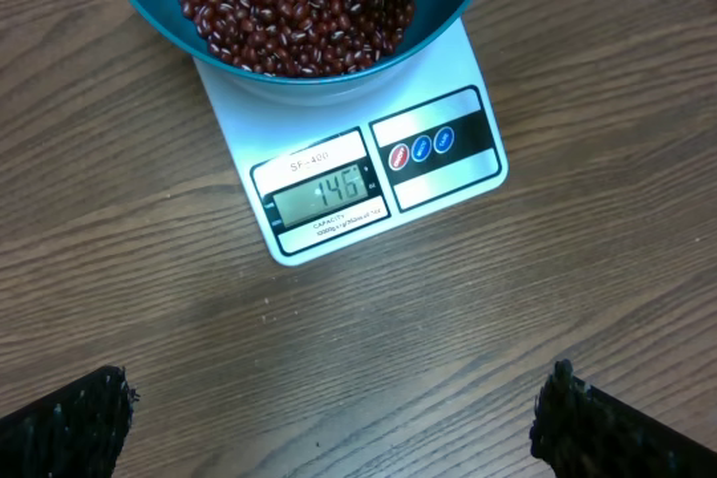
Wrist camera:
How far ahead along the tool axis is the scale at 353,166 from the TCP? approximately 17.3 centimetres
